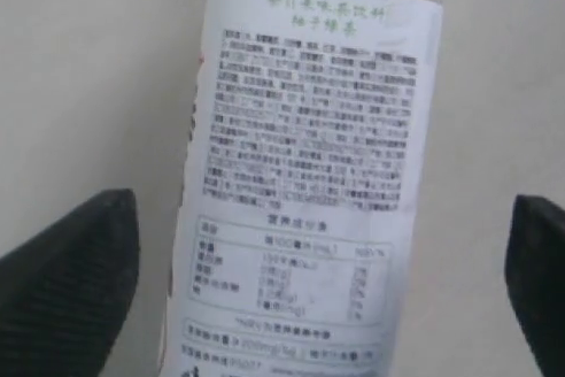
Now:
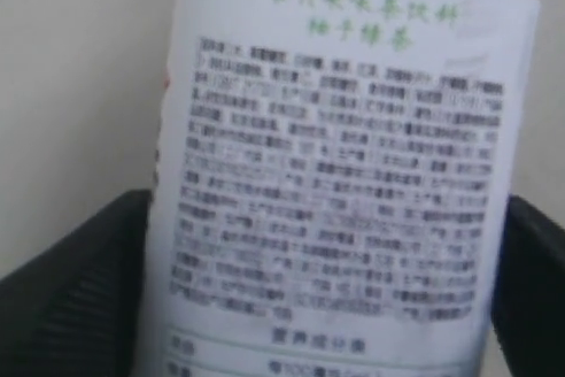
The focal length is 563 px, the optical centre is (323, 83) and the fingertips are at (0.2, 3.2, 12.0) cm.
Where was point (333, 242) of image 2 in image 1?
[308, 159]
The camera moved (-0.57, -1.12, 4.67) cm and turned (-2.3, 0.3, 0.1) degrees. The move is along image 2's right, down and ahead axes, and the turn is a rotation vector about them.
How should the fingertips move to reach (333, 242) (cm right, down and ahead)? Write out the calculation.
Same point in image 1: (308, 159)
Lens distortion: small
With the camera's turn undone = (308, 159) rotated by (2.3, -0.3, -0.1) degrees = (305, 136)
Shift in y = 136 - 242 = -106 px
Pixels from centre = 136 - 83 = 53 px
Depth = (focal length * move down - pixels from centre * move ahead) / shift = (563 * (-1.12) - 53 * 4.67) / (-106) = (-630.56 - 247.51) / (-106) = -878.07 / (-106) = 8.3 cm
Right of the camera = (x - centre x) * depth / focal length = (333 - 323) * 8.3 / 563 = 0.1 cm
Down from the camera = (y - centre y) * depth / focal length = (242 - 83) * 8.3 / 563 = 2.3 cm
Offset = (right, down, depth) - fingertips = (0.1, 2.3, 8.3) - (0.2, 3.2, 12.0) = (-0.1, -0.9, -3.7) cm
Between the fingers? no
